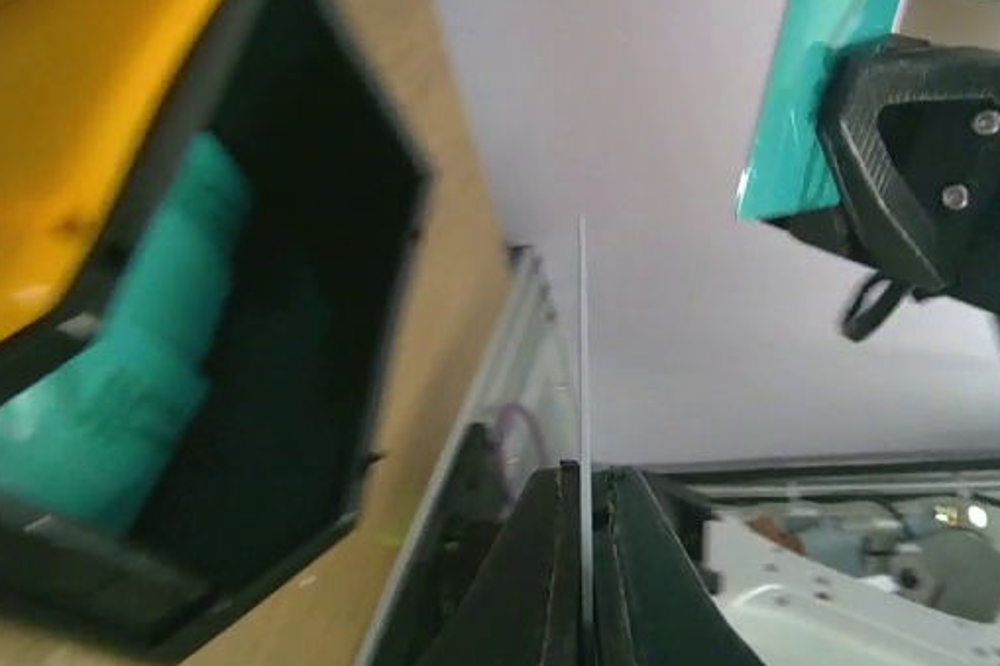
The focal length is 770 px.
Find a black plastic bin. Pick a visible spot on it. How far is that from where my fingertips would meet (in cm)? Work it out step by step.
Where the fingertips would meet: at (588, 514), depth ≈ 9.5 cm
Black plastic bin: at (260, 490), depth ≈ 23.2 cm
Ahead = object depth − fingertip depth = 23.2 − 9.5 = 13.7 cm
Right of the fingertips ≈ -9.9 cm
Down from the fingertips ≈ 4.2 cm
Straight-line distance = √(ahead² + right² + down²) = √(13.7² + (-9.9)² + 4.2²) = 17.4 cm
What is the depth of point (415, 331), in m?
0.455
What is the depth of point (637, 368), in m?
0.742
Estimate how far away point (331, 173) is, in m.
0.296
